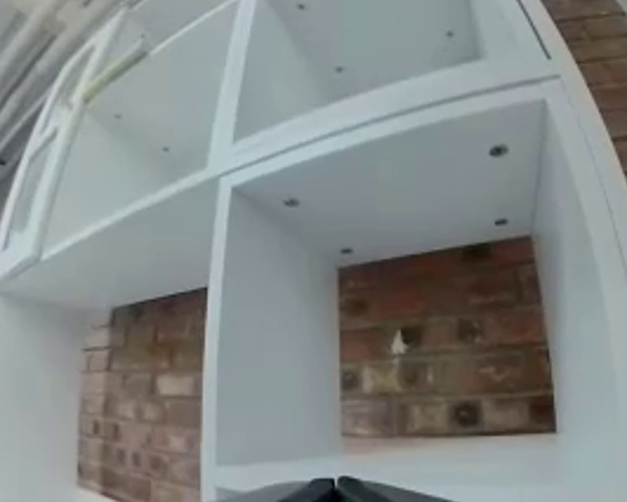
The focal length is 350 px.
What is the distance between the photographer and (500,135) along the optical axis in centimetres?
26.3

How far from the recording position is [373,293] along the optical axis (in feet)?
1.92

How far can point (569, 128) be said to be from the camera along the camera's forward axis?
0.690ft

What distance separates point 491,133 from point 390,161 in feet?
0.28

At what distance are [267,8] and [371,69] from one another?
0.659ft

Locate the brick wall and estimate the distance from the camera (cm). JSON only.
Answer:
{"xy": [444, 338], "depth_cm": 51.0}

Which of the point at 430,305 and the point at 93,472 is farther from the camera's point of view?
the point at 93,472

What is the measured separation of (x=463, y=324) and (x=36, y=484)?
3.331ft

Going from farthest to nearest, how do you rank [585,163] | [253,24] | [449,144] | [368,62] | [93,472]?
[93,472], [368,62], [253,24], [449,144], [585,163]

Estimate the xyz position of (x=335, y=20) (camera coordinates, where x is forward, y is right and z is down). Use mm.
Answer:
(510, 30, -358)

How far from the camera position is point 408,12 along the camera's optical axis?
492 millimetres

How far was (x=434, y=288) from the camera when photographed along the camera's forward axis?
54.1 centimetres

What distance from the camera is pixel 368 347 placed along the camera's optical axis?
1.833 feet

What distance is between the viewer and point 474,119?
0.823 feet

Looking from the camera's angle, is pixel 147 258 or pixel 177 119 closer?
pixel 147 258

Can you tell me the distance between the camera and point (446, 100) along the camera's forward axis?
257 mm

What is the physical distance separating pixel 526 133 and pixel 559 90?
1.72 inches

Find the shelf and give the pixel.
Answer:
(269, 312)

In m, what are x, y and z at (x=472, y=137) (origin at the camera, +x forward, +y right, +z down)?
(0.269, 0.127, -0.094)
